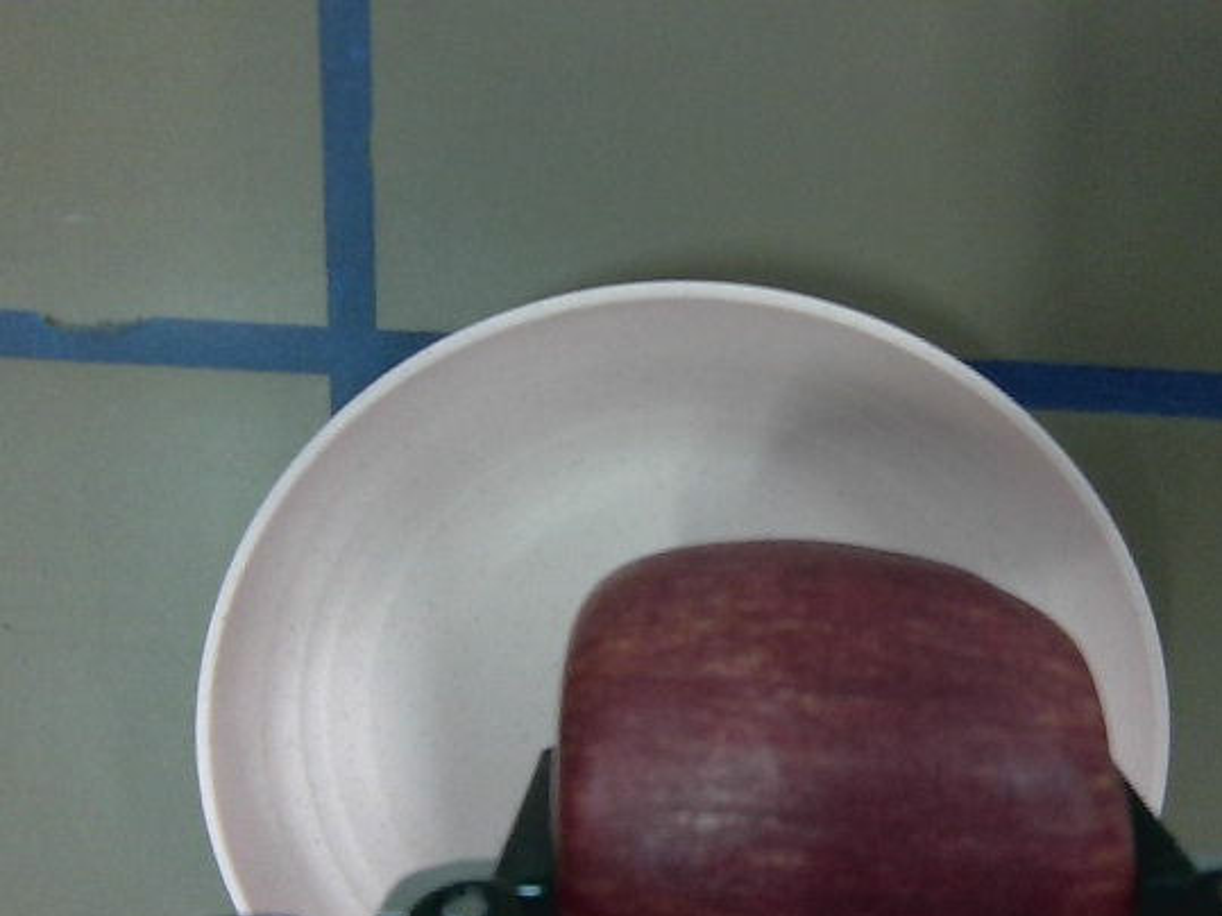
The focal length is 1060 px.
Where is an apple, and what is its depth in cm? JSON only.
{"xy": [844, 840], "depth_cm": 11.3}
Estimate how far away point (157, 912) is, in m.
0.253
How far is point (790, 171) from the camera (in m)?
0.214
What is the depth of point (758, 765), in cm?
11.5
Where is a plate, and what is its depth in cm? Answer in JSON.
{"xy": [586, 431], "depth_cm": 21.9}
